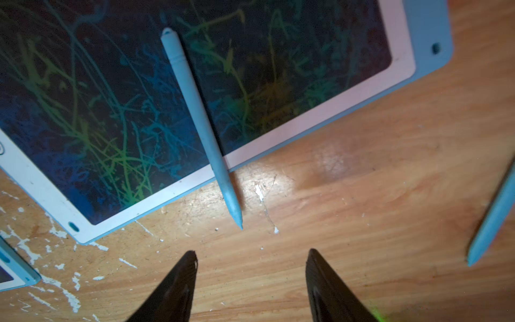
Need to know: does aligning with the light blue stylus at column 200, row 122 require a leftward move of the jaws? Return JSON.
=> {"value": true}
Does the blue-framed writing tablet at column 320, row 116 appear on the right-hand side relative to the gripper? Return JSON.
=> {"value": true}
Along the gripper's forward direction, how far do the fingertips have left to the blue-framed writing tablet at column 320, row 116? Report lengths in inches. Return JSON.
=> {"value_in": 1.7}
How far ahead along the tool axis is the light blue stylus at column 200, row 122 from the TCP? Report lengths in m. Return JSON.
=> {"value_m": 0.043}
